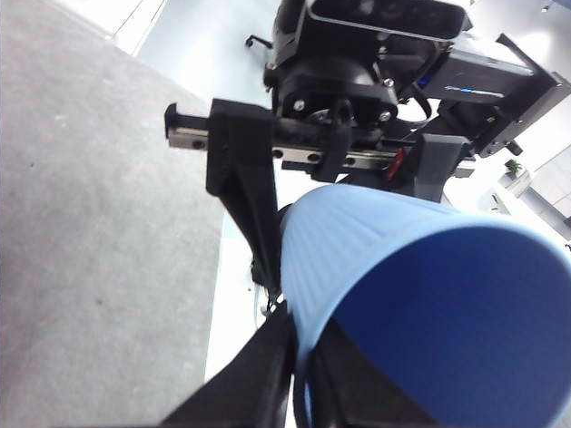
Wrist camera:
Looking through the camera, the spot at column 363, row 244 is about 3.7 inches away.
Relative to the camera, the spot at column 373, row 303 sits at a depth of 7.3 inches.
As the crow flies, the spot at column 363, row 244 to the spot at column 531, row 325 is 2.9 inches.
